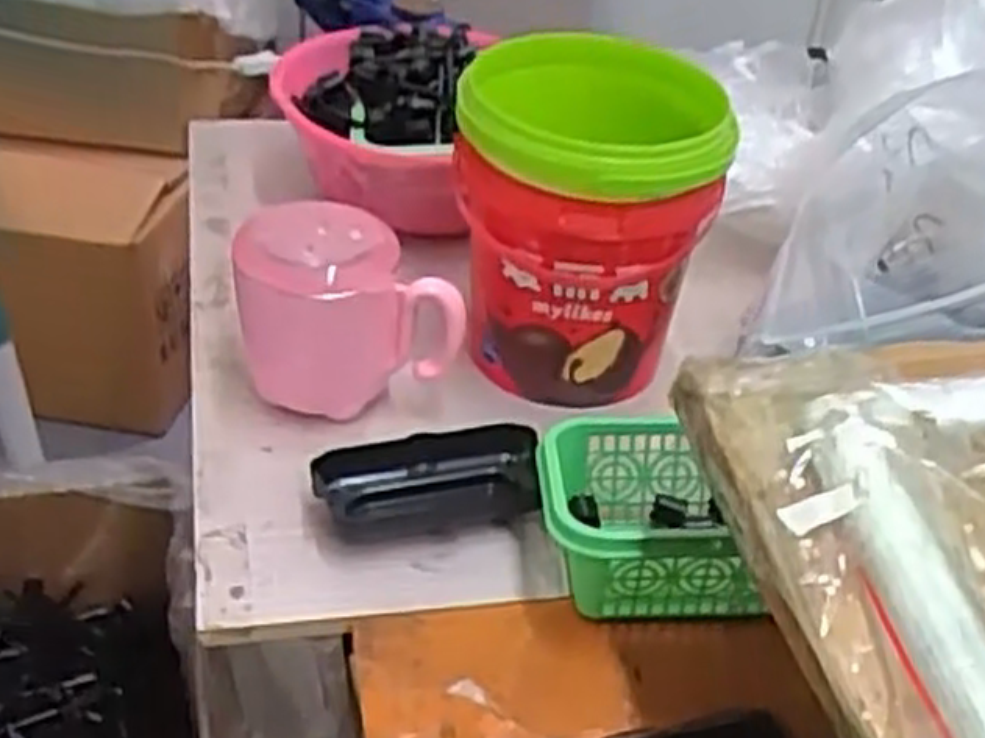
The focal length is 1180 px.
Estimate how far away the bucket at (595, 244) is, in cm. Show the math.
Edge pixels: (590, 33), (590, 409)
Real size ≈ 19.7 cm
Apparent size = 409 − 33 = 376 px
Distance = focal length × real size ÷ apparent size = 1180 × 19.7 ÷ 376 = 61.8 cm
